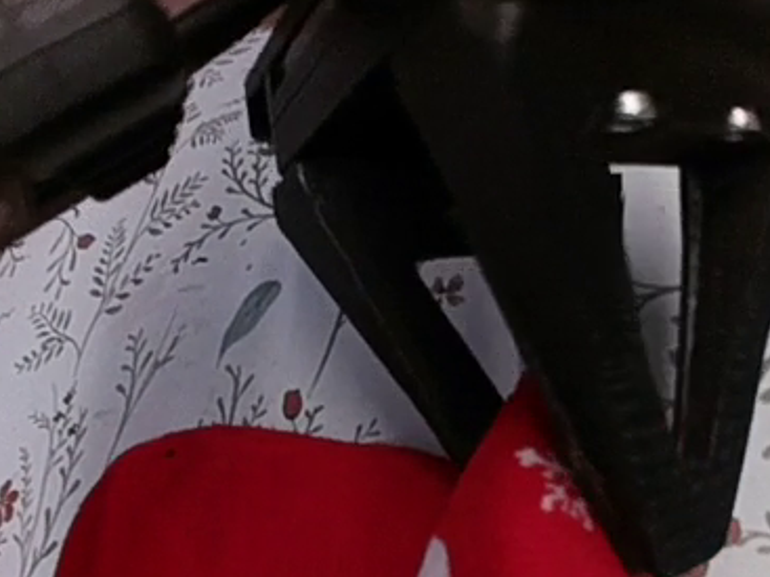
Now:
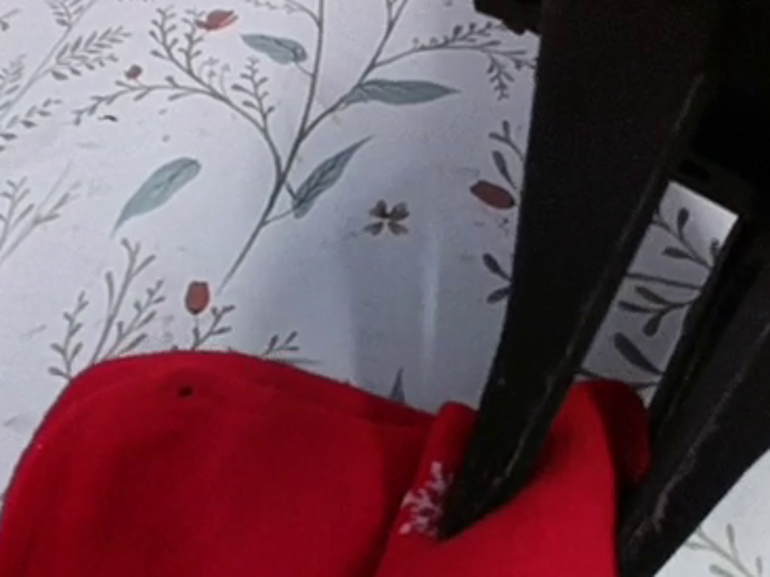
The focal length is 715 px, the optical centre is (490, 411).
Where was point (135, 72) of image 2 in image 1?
[215, 212]
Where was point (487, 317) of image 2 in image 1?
hidden
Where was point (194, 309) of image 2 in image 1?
[290, 415]
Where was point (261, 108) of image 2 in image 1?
hidden
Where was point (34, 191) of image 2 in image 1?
[151, 340]
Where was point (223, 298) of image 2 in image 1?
[313, 401]
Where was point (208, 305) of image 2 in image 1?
[302, 409]
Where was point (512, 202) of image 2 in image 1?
hidden
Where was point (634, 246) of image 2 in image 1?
moved
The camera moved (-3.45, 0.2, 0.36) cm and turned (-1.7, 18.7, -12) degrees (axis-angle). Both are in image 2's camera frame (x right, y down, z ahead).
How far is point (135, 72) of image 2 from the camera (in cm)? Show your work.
Same point in image 1: (215, 212)
Lens distortion: too large to triangulate
Estimated depth: about 16.6 cm
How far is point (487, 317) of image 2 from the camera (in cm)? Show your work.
Same point in image 1: hidden, so can't triangulate
Estimated depth: about 14.4 cm
